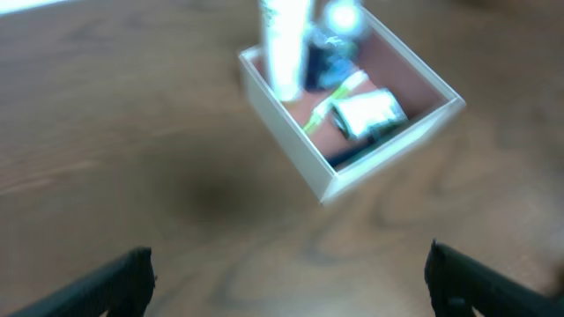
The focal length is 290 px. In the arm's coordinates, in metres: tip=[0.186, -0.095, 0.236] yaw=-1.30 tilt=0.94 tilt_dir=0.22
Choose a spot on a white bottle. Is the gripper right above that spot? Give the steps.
White bottle: pixel (278, 62)
Spot straight below the gripper: (266, 292)
Gap right in the image ≈ 0.003 m
Gap up in the image ≈ 0.235 m
Image right, in the arm's axes = (cos(yaw), sin(yaw)) = (cos(-1.30), sin(-1.30)) = (0.267, -0.964)
Image up, in the arm's axes = (-sin(yaw), cos(yaw)) = (0.964, 0.267)
Move = gap right · image right + gap up · image up = 0.003 · (0.267, -0.964) + 0.235 · (0.964, 0.267) = (0.227, 0.060) m
New position = tip + move = (0.186, -0.095) + (0.227, 0.060) = (0.413, -0.035) m
Distance to move = √(0.227² + 0.060²) = 0.235 m
Lined up (within 0.02 m)? 0.235 ≥ 0.02, so no
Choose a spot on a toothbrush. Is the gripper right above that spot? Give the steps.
Toothbrush: pixel (357, 78)
Spot straight below the gripper: (266, 292)
Gap right in the image ≈ 0.130 m
Gap up in the image ≈ 0.306 m
Image right, in the arm's axes = (cos(yaw), sin(yaw)) = (cos(-1.30), sin(-1.30)) = (0.267, -0.964)
Image up, in the arm's axes = (-sin(yaw), cos(yaw)) = (0.964, 0.267)
Move = gap right · image right + gap up · image up = 0.130 · (0.267, -0.964) + 0.306 · (0.964, 0.267) = (0.330, -0.044) m
New position = tip + move = (0.186, -0.095) + (0.330, -0.044) = (0.516, -0.139) m
Distance to move = √(0.330² + (-0.044)²) = 0.333 m
Lined up (within 0.02 m)? 0.333 ≥ 0.02, so no
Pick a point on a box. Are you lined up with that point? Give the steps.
Box: pixel (398, 71)
Spot straight below the gripper: (266, 292)
Gap right in the image ≈ 0.170 m
Gap up in the image ≈ 0.276 m
Image right, in the arm's axes = (cos(yaw), sin(yaw)) = (cos(-1.30), sin(-1.30)) = (0.267, -0.964)
Image up, in the arm's axes = (-sin(yaw), cos(yaw)) = (0.964, 0.267)
Move = gap right · image right + gap up · image up = 0.170 · (0.267, -0.964) + 0.276 · (0.964, 0.267) = (0.311, -0.090) m
New position = tip + move = (0.186, -0.095) + (0.311, -0.090) = (0.497, -0.185) m
Distance to move = √(0.311² + (-0.090)²) = 0.324 m
Lined up (within 0.02 m)? 0.324 ≥ 0.02, so no
